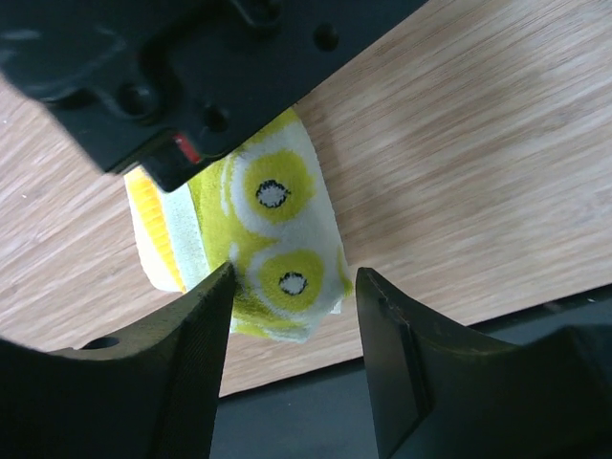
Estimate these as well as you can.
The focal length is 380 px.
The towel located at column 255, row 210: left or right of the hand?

The answer is left.

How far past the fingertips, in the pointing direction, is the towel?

1.2 centimeters more.

